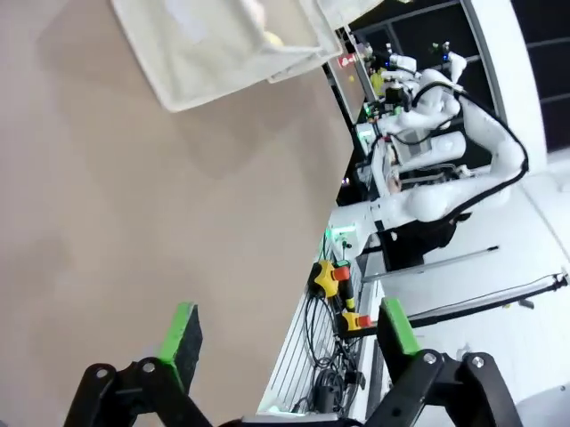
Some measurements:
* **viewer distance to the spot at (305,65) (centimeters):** 58
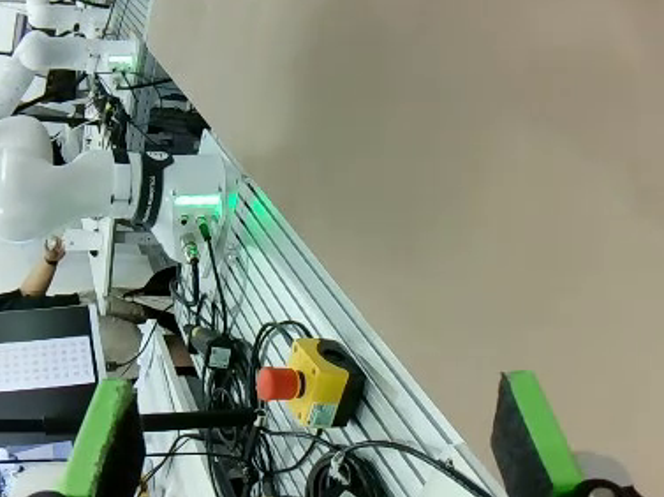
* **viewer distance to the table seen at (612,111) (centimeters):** 25
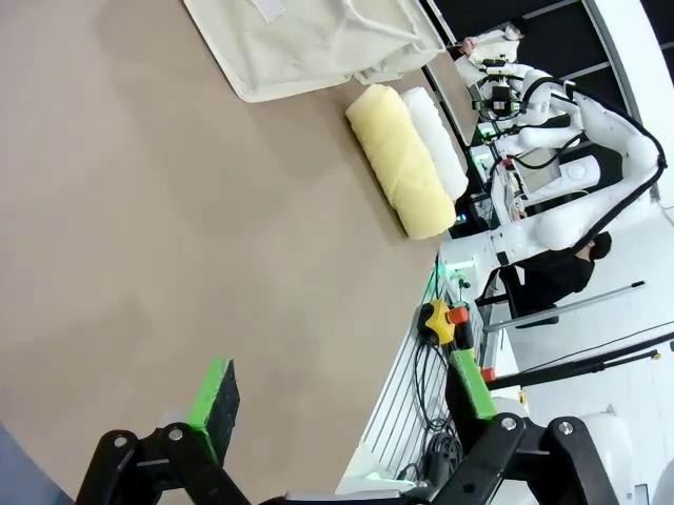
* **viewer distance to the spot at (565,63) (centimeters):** 322
